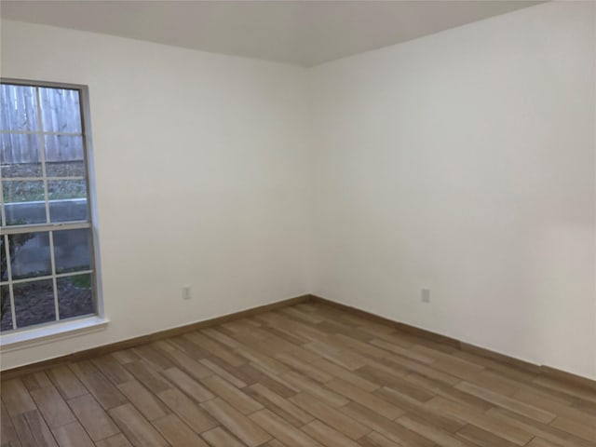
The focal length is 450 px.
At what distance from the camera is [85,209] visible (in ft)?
11.5

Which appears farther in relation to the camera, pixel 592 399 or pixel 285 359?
pixel 285 359

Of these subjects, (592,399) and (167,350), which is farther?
(167,350)

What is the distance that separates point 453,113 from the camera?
340cm

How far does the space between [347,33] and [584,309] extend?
2592 mm

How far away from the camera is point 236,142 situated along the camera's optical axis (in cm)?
415

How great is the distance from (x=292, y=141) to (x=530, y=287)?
2.54 metres

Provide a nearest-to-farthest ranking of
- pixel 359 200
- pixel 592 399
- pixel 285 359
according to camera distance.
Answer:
pixel 592 399 → pixel 285 359 → pixel 359 200

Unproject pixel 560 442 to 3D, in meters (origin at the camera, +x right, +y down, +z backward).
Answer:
(1.35, 1.13, -2.33)

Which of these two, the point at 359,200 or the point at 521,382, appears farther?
the point at 359,200

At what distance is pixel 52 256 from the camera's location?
11.1 feet

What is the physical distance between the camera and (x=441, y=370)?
3158mm

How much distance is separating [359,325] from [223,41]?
106 inches

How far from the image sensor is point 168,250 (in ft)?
12.5

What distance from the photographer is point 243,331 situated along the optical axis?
3.95m

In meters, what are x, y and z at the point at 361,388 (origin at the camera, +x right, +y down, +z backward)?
(0.41, 1.06, -2.92)

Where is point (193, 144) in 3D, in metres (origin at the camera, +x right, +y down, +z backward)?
(-0.90, -0.67, -3.88)

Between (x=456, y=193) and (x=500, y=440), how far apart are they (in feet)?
5.70

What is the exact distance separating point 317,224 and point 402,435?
2.58m

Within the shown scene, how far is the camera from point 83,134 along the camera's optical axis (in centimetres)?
346

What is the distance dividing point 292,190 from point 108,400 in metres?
2.55

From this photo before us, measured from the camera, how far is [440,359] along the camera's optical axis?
3.32m

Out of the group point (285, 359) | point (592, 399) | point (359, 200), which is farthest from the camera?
point (359, 200)
